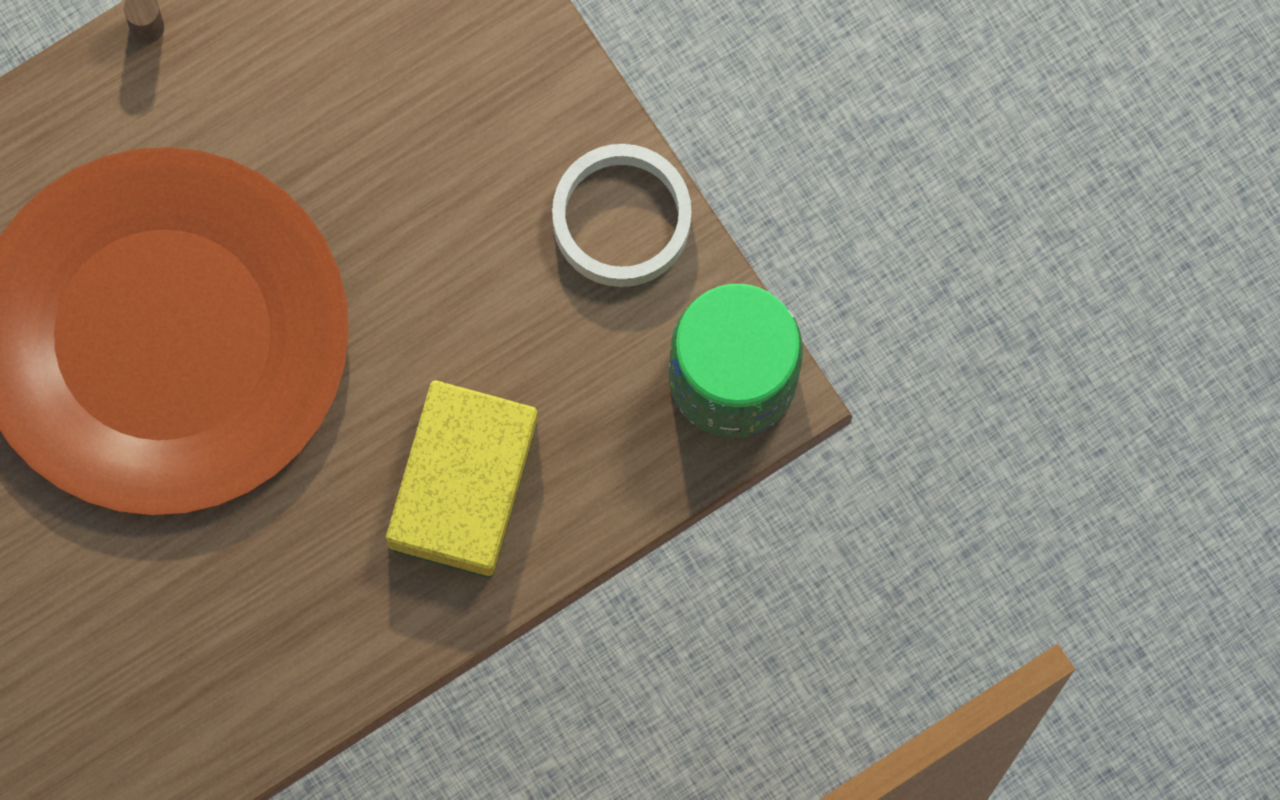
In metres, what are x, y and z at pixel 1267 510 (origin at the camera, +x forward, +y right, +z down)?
(4.065, 0.525, 0.093)

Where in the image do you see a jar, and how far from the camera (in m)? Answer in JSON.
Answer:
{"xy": [735, 360], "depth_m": 3.122}

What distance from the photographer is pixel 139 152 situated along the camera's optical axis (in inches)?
127.23

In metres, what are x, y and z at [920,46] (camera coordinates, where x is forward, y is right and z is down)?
(4.144, 0.239, -0.302)

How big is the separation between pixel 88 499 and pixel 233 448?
0.10 m

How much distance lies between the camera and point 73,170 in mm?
3228

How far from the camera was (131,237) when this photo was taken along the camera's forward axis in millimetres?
3235

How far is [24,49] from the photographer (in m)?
4.13

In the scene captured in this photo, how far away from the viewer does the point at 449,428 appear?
3.18 m

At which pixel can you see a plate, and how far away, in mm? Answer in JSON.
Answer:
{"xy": [166, 330], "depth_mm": 3223}

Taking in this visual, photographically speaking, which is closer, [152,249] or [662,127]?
[152,249]

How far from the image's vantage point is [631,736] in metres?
4.02

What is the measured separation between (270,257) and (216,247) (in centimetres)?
3.8

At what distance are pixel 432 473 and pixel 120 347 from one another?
23.0 cm

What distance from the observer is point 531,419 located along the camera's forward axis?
317.9 centimetres

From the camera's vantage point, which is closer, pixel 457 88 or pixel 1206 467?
pixel 457 88

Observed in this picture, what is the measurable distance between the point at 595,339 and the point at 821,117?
941mm

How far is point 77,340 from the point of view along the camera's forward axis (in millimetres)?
3220
